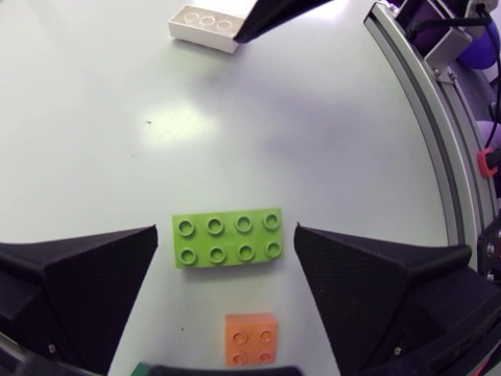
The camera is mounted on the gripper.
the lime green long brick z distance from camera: 5 in
